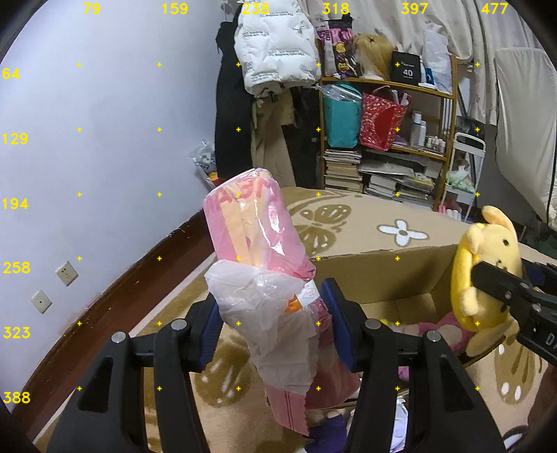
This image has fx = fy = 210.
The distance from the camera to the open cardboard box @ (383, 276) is 23.4 centimeters.
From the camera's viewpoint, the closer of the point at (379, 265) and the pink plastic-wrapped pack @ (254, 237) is the pink plastic-wrapped pack @ (254, 237).
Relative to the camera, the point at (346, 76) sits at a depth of 80.8 centimeters.
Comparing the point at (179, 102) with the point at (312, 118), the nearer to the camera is the point at (179, 102).
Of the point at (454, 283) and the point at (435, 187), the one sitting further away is the point at (435, 187).
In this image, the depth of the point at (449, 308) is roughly 21.3 centimeters.
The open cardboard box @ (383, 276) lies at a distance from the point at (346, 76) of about 99.8 centimeters.
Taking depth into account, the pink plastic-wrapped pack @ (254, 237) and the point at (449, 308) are 29.9 centimeters apart.
